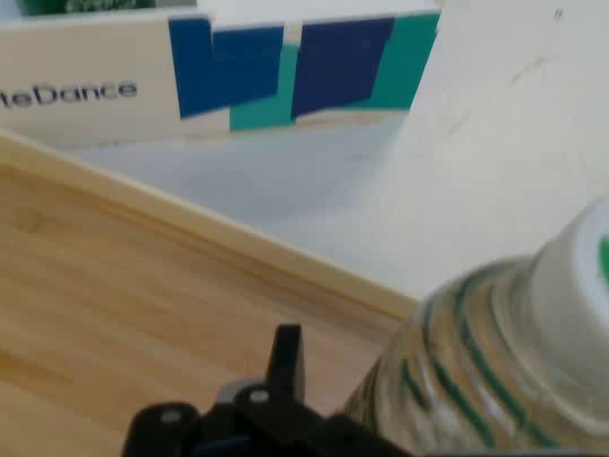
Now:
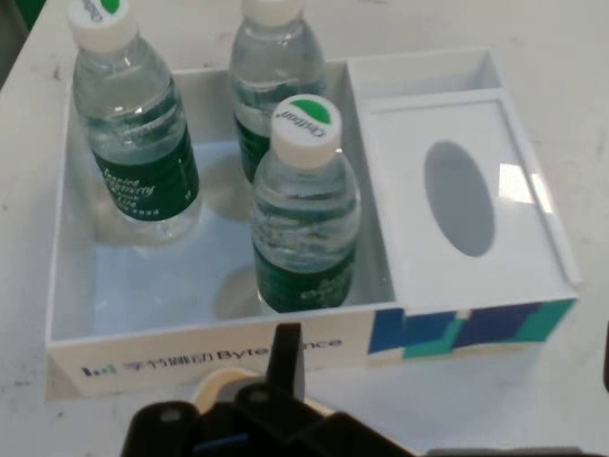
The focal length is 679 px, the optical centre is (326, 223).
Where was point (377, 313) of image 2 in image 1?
[172, 26]
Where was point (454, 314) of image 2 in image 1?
[281, 34]
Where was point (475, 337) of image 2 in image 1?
[320, 94]
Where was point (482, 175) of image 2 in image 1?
out of view
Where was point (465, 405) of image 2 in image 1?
[309, 181]
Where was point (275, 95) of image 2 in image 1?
out of view
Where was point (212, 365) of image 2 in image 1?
out of view
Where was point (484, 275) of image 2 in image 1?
out of view
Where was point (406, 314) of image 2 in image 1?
[213, 28]
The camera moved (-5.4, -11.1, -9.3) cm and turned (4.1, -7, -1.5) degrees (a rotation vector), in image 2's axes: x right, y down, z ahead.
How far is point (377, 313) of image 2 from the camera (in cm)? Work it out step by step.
Same point in image 1: (172, 26)
Lens distortion: small
Without the rotation = (172, 26) rotated by (-4.1, 7, 1.5) degrees = (264, 78)
Parallax in y = 78 - 313 = -235 px
Pixels from centre = 78 - 223 = -145 px
Depth = (focal length * move down - pixels from centre * move ahead) / parallax = (679 * (-11.1) - (-145) * (-9.3)) / (-235) = (-7536.9 - 1348.5) / (-235) = -8885.4 / (-235) = 37.8 cm
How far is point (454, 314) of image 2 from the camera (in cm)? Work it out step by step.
Same point in image 1: (281, 34)
Lens distortion: small
Without the rotation = (281, 34) rotated by (-4.1, 7, 1.5) degrees = (368, 85)
Parallax in y = 85 - 314 = -229 px
Pixels from centre = 85 - 223 = -138 px
Depth = (focal length * move down - pixels from centre * move ahead) / parallax = (679 * (-11.1) - (-138) * (-9.3)) / (-229) = (-7536.9 - 1283.4) / (-229) = -8820.3 / (-229) = 38.5 cm
